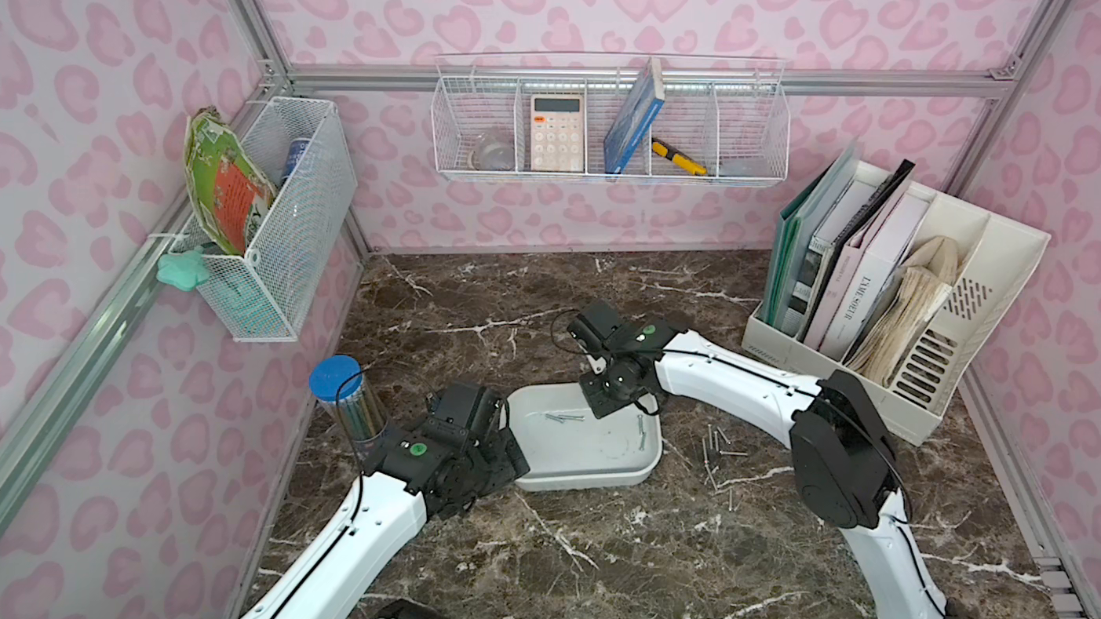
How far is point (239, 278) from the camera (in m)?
0.722
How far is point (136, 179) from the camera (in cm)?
69.9
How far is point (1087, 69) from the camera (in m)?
0.851
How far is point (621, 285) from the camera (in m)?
1.175
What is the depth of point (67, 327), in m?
0.610
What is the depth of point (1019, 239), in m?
0.873
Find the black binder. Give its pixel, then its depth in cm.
(813, 280), 88.9 cm
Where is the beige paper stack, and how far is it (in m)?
(923, 283), 0.877 m
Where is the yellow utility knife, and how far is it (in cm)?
(683, 159), 99.4 cm
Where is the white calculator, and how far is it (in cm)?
(555, 120), 97.0 cm
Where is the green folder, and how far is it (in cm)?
(797, 219), 82.9 cm
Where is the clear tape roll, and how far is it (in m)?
(493, 154), 0.966 m
